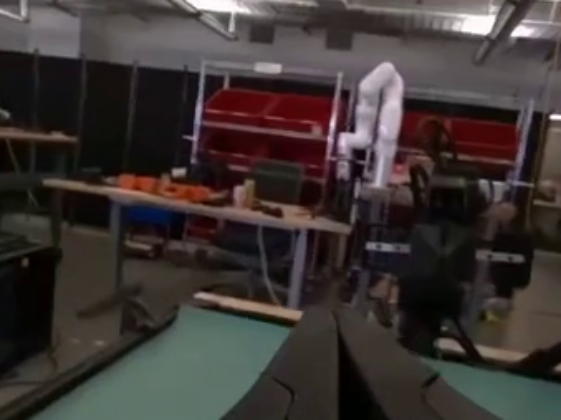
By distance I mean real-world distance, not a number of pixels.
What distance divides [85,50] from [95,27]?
0.24m

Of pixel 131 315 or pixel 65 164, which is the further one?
pixel 65 164

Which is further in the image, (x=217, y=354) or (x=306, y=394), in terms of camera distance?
(x=217, y=354)

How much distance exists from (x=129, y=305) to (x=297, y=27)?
4.75m

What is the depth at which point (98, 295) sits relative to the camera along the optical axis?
11.973 ft

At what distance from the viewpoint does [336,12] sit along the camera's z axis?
502.0 cm

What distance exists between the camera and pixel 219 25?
17.138 ft

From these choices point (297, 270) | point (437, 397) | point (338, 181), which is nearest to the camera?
point (437, 397)

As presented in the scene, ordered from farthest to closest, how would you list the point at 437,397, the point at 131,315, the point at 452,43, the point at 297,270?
the point at 452,43
the point at 297,270
the point at 131,315
the point at 437,397

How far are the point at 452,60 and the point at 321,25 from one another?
1.25 metres

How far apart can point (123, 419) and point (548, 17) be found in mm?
5192

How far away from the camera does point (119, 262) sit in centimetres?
372.8

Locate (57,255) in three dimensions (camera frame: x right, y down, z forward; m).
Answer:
(-1.118, 0.230, 2.689)

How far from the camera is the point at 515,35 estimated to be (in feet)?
15.78

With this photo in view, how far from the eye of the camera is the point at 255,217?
2975 millimetres

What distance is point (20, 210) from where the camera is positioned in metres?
4.34

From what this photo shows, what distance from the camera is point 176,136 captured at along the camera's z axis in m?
5.00

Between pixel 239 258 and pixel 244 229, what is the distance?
0.715 ft

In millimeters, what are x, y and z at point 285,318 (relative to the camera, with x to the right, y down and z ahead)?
(8, 177, 864)

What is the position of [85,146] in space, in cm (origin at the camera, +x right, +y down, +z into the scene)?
(-182.0, -58.9, 506.9)

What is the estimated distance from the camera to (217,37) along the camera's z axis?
523.1 cm

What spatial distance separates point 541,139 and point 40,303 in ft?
14.03

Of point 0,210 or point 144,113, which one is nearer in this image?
point 0,210
